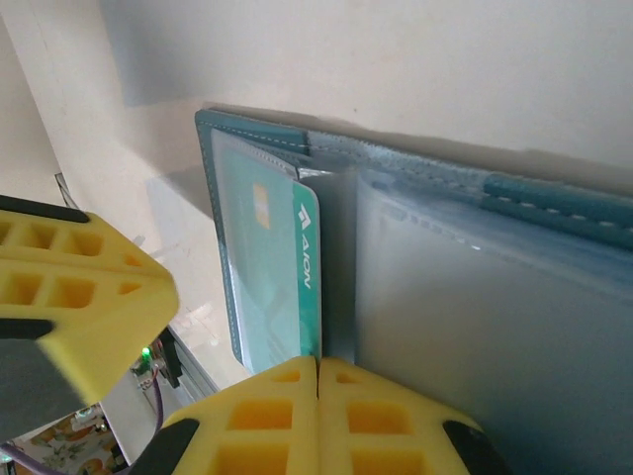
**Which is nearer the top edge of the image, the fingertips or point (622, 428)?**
the fingertips

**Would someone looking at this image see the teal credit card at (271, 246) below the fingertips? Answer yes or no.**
no

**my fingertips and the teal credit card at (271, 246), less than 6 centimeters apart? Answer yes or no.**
yes

